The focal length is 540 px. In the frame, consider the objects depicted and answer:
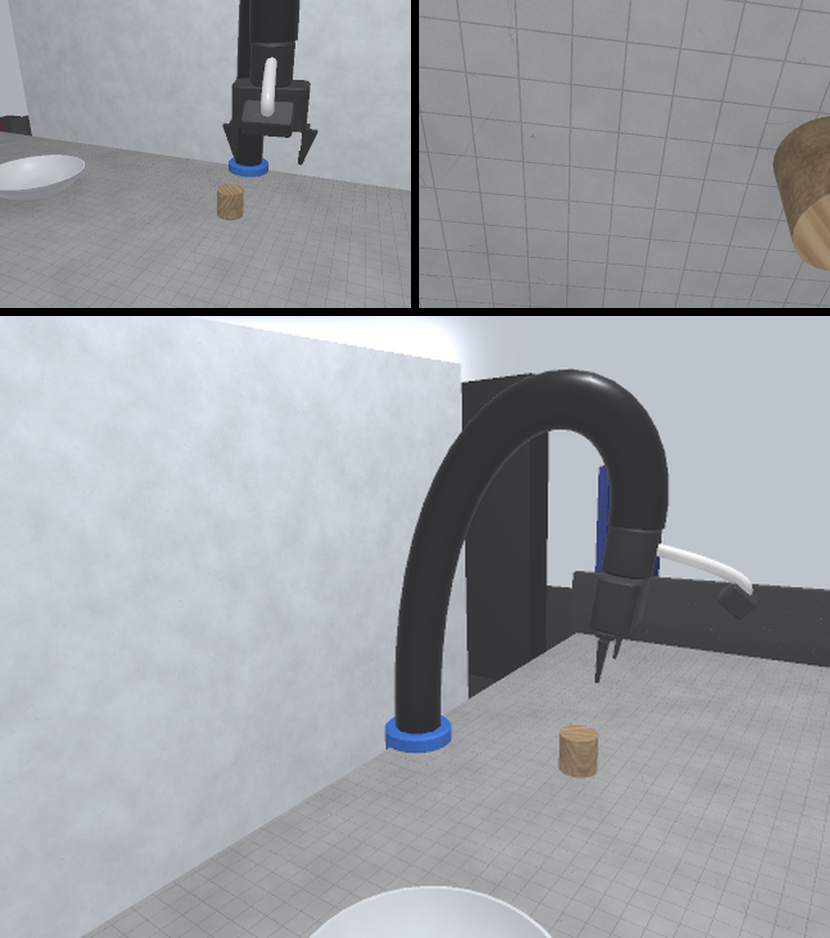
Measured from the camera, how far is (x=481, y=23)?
0.204m

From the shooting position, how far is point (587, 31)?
0.203 metres

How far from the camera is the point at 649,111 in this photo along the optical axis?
0.726 ft

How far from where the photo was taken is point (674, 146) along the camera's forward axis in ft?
0.757

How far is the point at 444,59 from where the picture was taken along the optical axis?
0.213 m

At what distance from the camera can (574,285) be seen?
28.6 cm

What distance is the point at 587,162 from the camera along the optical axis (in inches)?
9.36
